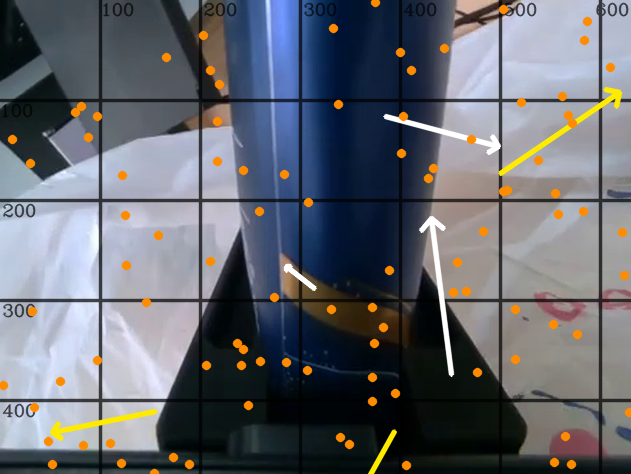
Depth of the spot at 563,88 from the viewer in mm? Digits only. 198
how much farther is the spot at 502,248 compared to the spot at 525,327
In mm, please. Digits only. 38
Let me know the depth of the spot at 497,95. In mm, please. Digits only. 218
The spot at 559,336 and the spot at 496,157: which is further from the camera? spot at 496,157
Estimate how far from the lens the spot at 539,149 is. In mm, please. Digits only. 215
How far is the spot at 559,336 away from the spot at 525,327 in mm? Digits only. 13
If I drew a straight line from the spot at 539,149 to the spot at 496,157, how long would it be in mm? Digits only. 20
